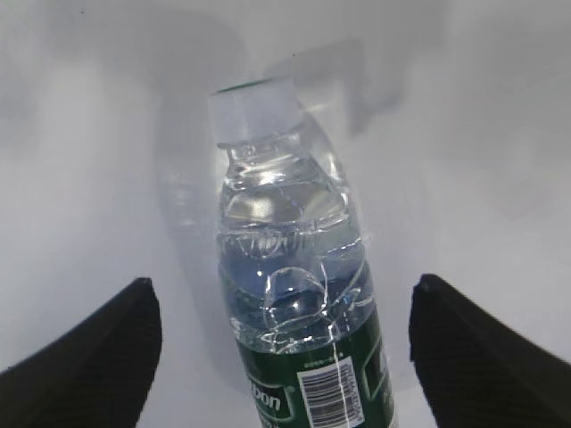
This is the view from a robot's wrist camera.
To line the gripper up with the bottle, it needs to move 0.2 inches right.
Depth-wise, along the approach, the bottle lies in front of the fingers by 1.3 inches.
